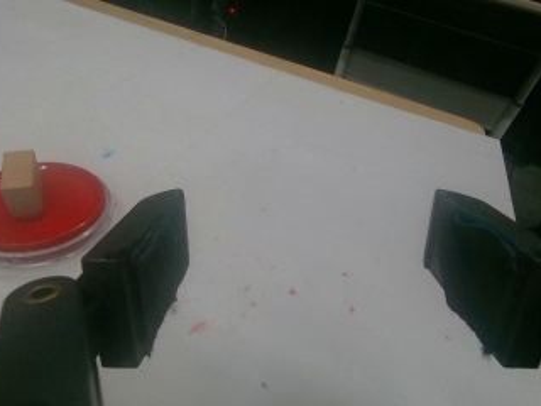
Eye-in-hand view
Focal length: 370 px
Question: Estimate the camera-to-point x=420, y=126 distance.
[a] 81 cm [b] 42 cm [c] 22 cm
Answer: b

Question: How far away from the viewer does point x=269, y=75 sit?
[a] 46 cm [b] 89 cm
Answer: a

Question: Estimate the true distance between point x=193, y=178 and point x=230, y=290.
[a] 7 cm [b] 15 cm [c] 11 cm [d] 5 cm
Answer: c

